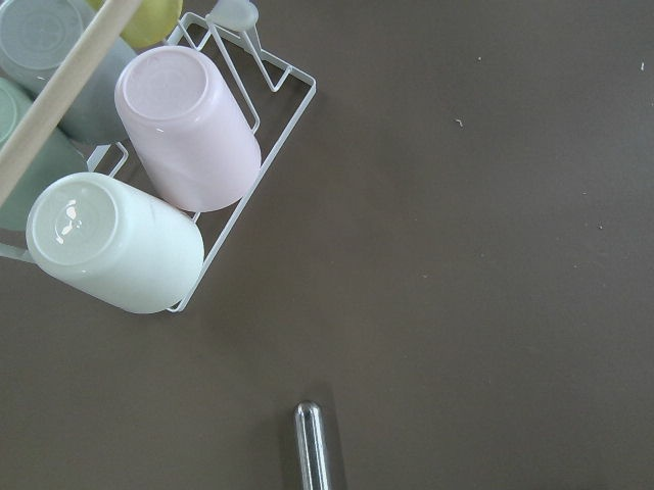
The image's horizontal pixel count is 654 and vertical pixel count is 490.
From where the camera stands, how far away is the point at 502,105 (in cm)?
41.7

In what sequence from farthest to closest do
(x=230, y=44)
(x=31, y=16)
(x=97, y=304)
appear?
(x=230, y=44) → (x=97, y=304) → (x=31, y=16)

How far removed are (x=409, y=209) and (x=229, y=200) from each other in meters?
0.164

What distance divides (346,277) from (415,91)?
17.5cm

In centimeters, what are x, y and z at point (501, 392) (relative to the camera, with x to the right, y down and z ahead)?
(14.0, 11.7, 38.2)

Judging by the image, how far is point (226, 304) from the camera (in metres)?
0.390

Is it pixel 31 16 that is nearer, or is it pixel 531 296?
pixel 31 16

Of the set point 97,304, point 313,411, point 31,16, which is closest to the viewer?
point 31,16

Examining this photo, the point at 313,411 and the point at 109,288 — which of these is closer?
the point at 109,288

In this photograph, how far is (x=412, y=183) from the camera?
15.98 inches

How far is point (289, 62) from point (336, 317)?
0.745 feet

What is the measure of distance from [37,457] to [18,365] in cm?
7.4

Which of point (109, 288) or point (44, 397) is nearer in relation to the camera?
point (109, 288)

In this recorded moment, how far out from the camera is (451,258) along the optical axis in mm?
397

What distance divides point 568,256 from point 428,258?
0.386 ft

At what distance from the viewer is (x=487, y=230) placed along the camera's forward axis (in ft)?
1.316

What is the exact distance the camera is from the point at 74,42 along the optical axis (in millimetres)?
251

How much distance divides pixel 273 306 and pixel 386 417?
0.127 metres

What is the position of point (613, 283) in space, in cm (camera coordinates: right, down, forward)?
(23.9, 3.0, 39.6)

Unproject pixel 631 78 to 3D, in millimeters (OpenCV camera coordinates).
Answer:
(271, -152, 422)

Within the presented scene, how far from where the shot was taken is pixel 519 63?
422 millimetres

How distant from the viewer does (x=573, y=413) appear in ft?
1.248

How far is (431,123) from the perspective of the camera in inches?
16.29
